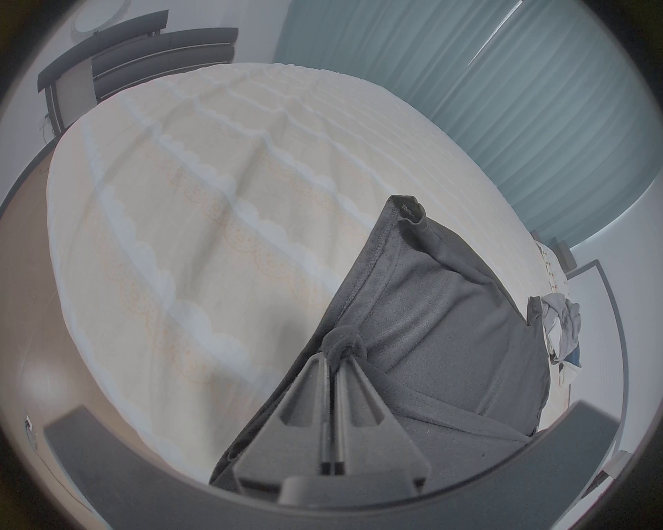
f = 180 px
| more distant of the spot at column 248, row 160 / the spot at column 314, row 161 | spot at column 314, row 161 |
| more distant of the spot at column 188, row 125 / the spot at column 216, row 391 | spot at column 188, row 125 |
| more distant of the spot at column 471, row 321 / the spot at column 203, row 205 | spot at column 471, row 321 |
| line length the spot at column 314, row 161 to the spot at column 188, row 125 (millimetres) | 158 |
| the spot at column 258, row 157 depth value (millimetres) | 148 |
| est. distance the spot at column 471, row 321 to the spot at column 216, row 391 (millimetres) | 237 |
